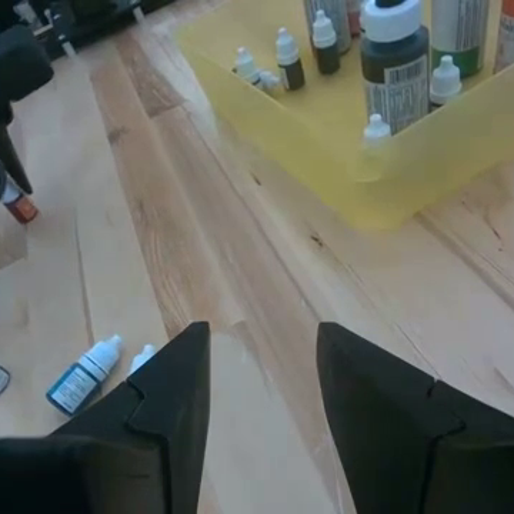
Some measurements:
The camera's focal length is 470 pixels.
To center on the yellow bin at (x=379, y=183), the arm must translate right.
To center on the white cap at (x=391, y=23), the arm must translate right.
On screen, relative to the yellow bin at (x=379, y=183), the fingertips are lower.
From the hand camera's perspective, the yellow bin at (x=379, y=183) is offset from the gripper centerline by 1cm up.
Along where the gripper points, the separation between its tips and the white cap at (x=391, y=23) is 17cm.
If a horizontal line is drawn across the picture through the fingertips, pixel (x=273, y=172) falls above it.
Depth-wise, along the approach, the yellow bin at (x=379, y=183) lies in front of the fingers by 13cm.
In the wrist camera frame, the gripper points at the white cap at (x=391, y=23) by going up.
